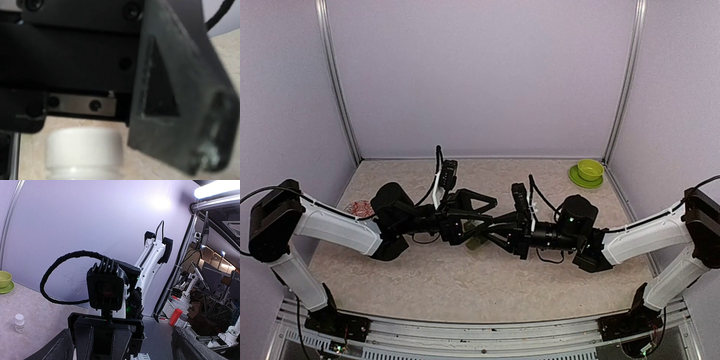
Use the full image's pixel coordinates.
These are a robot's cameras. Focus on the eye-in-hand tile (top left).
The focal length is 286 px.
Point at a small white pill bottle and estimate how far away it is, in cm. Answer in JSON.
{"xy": [83, 154], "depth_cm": 7.8}
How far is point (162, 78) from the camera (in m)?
0.094
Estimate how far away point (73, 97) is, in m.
0.129
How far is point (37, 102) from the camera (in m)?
0.117
